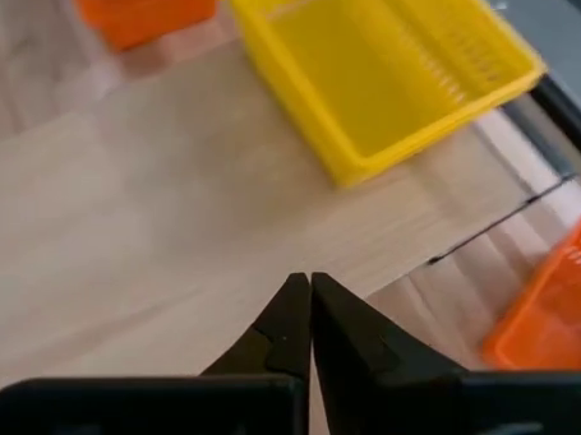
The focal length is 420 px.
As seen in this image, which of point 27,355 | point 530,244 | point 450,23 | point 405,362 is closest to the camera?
point 405,362

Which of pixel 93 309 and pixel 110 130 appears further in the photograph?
pixel 110 130

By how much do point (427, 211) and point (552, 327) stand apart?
0.713ft

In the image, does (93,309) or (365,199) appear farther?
(365,199)

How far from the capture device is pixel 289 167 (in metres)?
0.262

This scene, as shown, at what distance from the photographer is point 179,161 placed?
0.261 metres

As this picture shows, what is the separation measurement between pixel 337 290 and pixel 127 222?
0.186 metres

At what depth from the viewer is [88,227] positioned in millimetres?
242

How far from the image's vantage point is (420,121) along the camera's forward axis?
0.270 meters

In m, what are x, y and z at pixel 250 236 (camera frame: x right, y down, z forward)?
(-0.024, 0.011, 0.245)

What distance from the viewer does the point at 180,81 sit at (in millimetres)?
284

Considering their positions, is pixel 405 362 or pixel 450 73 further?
pixel 450 73

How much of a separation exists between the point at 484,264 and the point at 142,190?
1.036 ft

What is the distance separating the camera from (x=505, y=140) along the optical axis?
260 mm

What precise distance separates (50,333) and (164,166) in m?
0.116

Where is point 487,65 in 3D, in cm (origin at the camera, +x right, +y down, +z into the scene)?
(10.7, -8.3, 23.1)

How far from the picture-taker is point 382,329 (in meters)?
0.074

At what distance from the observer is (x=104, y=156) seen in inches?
10.25

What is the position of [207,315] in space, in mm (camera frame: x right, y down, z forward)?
(-46, 54, 227)

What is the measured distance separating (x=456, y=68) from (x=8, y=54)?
48.3 centimetres

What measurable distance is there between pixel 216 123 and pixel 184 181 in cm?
4.6

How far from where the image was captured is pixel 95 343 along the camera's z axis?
21.9 centimetres

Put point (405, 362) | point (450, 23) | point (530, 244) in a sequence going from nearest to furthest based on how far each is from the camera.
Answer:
point (405, 362) < point (450, 23) < point (530, 244)
